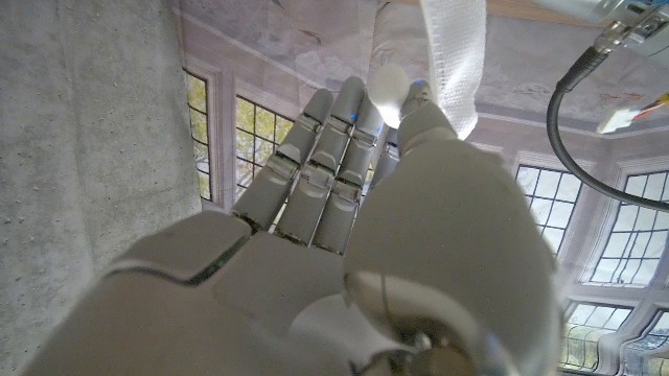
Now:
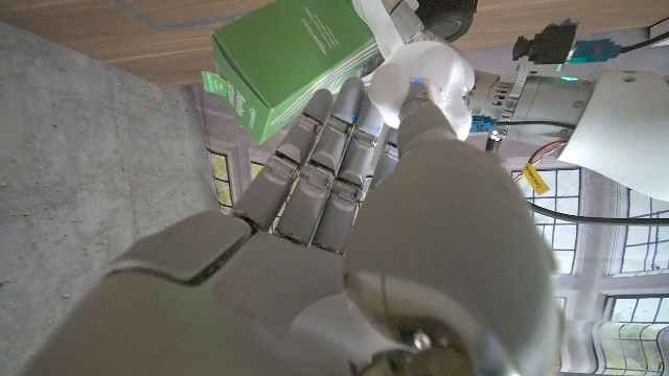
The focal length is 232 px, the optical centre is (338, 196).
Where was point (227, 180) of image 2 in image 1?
[204, 111]
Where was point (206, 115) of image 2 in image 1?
[186, 23]
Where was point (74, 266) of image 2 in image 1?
out of view
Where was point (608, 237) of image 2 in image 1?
[589, 247]
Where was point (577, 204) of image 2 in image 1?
[571, 210]
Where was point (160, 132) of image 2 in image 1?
[121, 29]
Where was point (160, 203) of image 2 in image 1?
[116, 122]
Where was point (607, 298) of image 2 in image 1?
[571, 302]
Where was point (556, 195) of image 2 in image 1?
[555, 198]
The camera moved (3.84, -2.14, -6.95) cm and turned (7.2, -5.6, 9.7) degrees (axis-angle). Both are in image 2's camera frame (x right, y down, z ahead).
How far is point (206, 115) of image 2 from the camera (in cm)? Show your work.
Same point in image 1: (186, 23)
Lens distortion: small, but non-square pixels can throw off triangulation
Depth ≈ 71.7 cm
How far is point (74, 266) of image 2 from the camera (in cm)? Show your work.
Same point in image 1: out of view, so can't triangulate
Depth ≈ 47.7 cm
